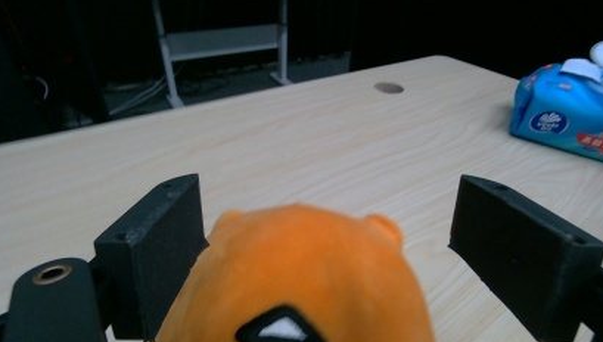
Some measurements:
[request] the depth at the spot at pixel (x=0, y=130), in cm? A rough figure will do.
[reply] 97 cm.
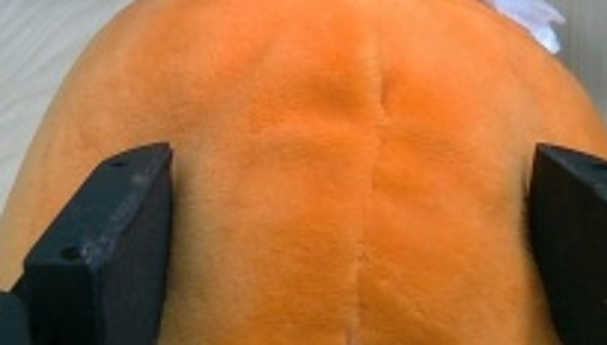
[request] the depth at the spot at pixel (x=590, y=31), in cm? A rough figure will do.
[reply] 29 cm.
